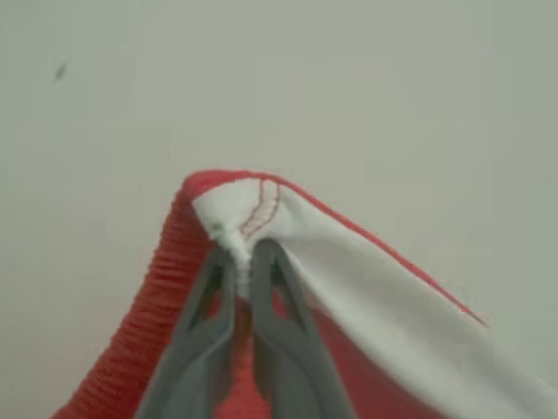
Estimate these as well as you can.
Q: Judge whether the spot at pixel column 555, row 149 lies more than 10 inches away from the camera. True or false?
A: true
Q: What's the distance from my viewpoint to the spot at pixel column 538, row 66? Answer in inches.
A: Approximately 16.2 inches.
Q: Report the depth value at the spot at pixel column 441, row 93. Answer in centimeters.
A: Roughly 37.5 centimeters from the viewpoint.
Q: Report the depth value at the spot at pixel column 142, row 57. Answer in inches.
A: It's 10.7 inches away.
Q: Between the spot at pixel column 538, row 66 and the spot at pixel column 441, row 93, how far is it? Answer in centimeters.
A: About 9.9 centimeters apart.
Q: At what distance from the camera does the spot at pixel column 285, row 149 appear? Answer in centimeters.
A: Maybe 32.8 centimeters.
